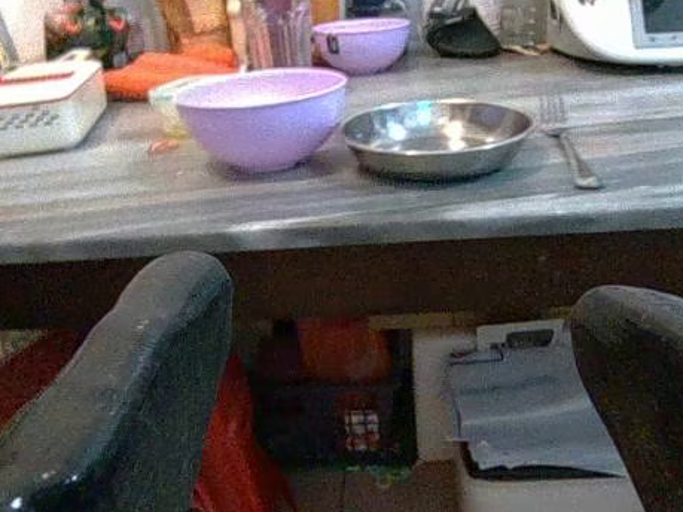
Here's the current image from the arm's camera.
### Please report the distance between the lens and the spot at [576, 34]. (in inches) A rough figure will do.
Approx. 28 in.

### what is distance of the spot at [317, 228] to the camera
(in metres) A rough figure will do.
Approx. 0.40 m.

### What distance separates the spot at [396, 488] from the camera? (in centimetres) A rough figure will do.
Approx. 109 cm.

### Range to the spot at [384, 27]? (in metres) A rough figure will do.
Approx. 0.87 m.

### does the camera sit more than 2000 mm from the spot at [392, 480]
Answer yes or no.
No.

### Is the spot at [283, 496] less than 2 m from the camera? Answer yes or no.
Yes.

